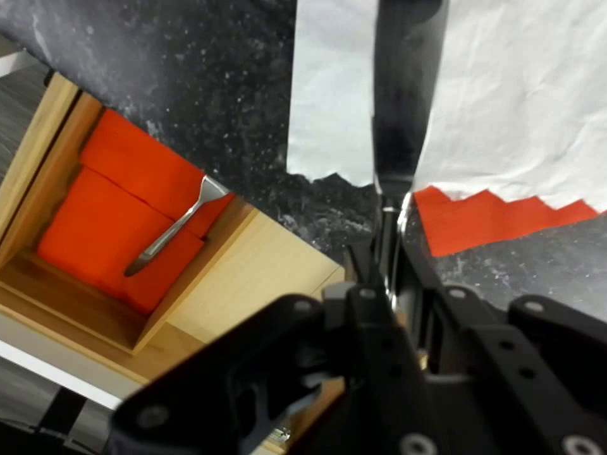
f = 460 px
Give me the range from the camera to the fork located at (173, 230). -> around 441mm
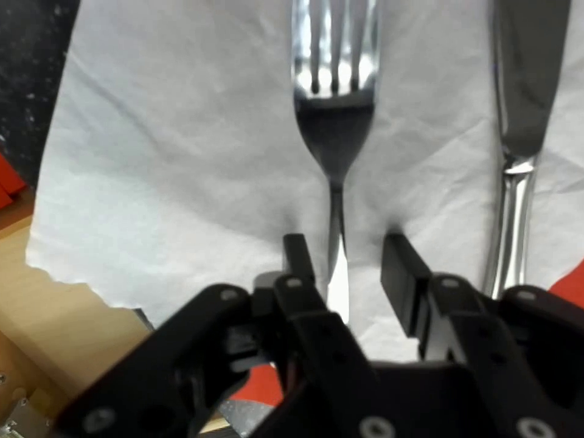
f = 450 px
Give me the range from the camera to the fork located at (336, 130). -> around 149mm
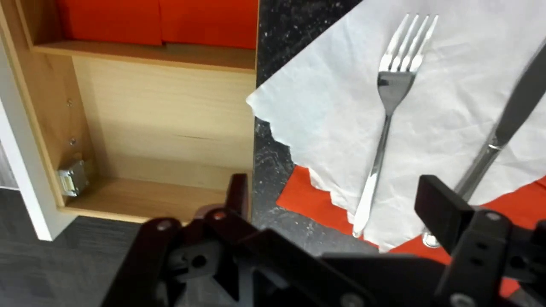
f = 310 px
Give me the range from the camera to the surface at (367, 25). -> around 213mm
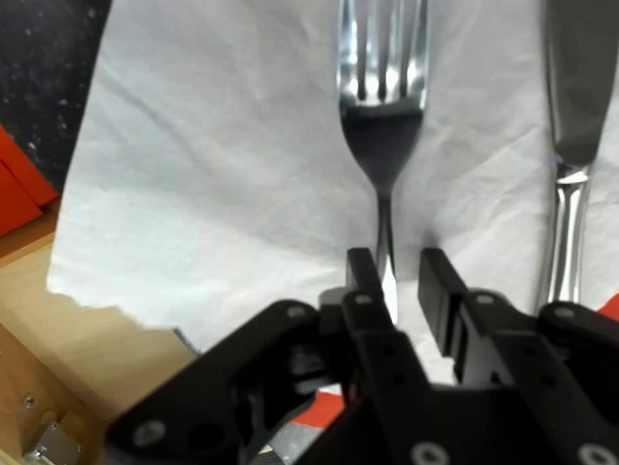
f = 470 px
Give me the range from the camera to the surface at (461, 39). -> around 137mm
